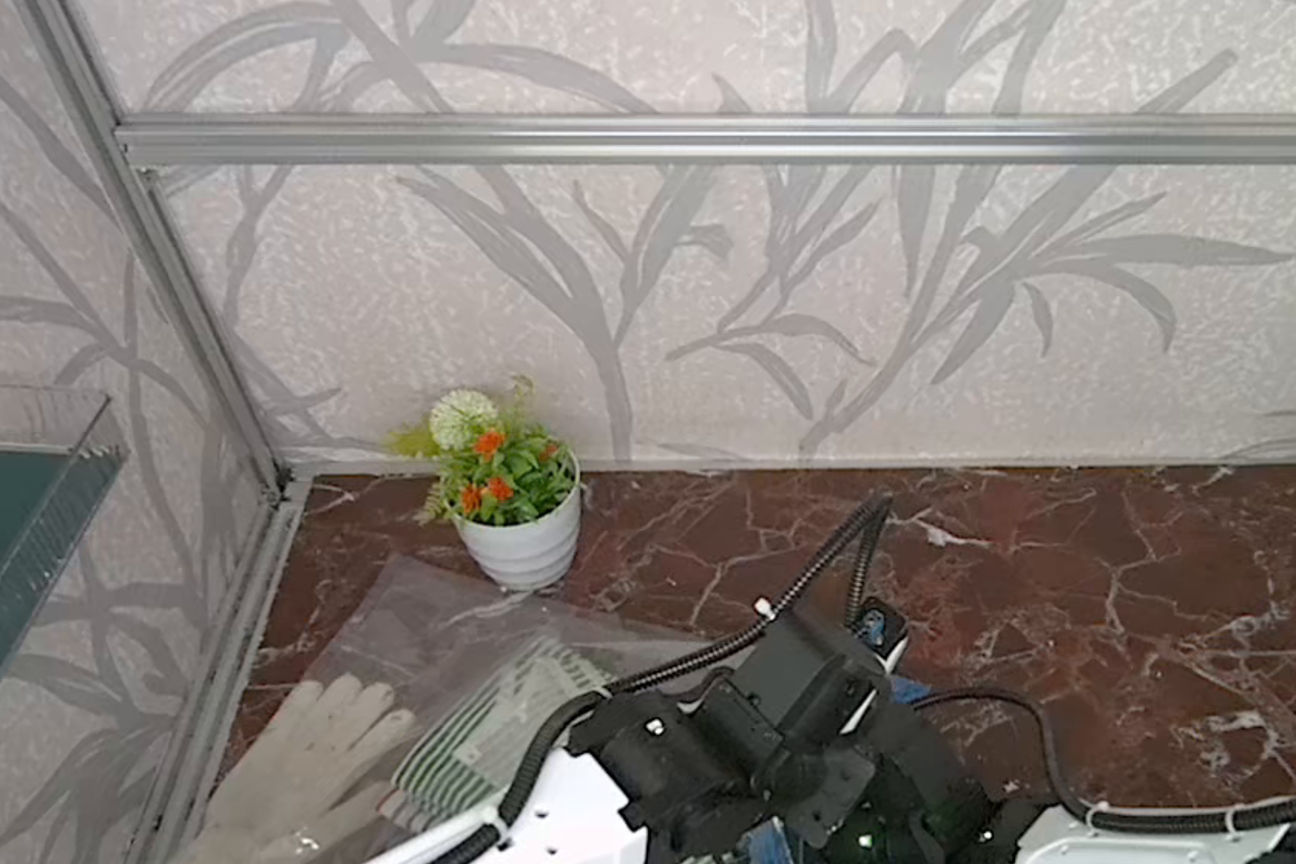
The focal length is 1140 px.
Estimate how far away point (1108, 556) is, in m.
1.163
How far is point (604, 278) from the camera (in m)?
1.094
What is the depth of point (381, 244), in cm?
106.4
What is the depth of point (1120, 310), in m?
1.129
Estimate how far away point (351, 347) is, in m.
1.151
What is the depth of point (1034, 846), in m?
0.666
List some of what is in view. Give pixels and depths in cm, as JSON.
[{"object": "white pot with plant", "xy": [509, 486], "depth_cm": 100.6}, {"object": "white work glove", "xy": [326, 735], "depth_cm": 101.6}]
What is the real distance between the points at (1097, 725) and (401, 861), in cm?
71.8
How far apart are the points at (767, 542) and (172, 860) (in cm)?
61.2
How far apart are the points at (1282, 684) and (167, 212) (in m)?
1.104
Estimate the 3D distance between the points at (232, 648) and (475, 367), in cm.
36.8
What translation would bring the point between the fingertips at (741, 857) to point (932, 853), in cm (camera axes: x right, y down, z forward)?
12.5, -4.4, -16.7
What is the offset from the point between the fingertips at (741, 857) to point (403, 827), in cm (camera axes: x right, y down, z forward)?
-27.8, -1.4, 4.2
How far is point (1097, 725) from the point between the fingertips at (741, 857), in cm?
36.0
